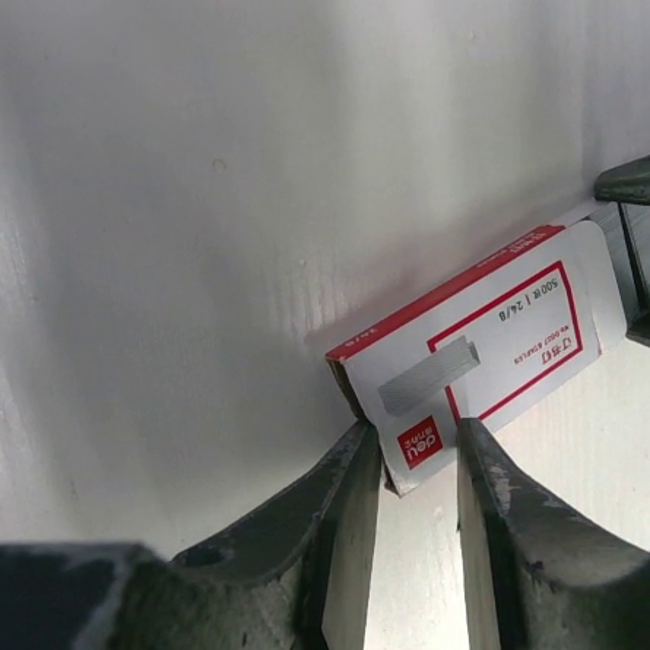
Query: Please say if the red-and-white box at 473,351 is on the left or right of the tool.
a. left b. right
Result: b.
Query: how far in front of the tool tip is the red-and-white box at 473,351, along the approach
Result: 1.3 cm
